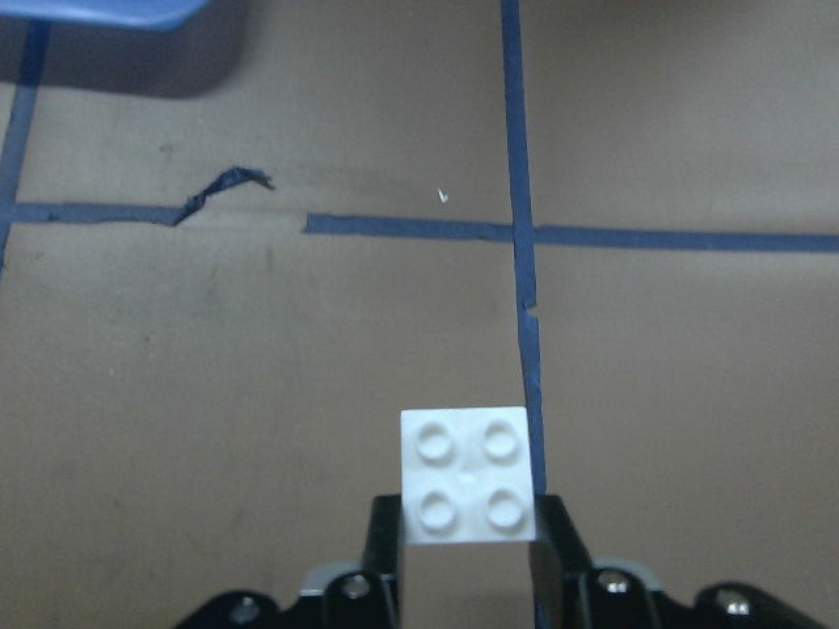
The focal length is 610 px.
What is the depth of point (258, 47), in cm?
31.0
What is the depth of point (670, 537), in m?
0.265
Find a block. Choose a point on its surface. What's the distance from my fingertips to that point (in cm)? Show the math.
Where the fingertips would meet: at (467, 534), depth ≈ 16.0 cm
Block: at (467, 485), depth ≈ 14.5 cm
Forward = object depth − fingertip depth = 14.5 − 16.0 = -1.5 cm
Right of the fingertips ≈ -0.1 cm
Down from the fingertips ≈ -1.7 cm
Distance = √(forward² + right² + down²) = √((-1.5)² + (-0.1)² + (-1.7)²) = 2.3 cm
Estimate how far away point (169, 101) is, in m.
0.296
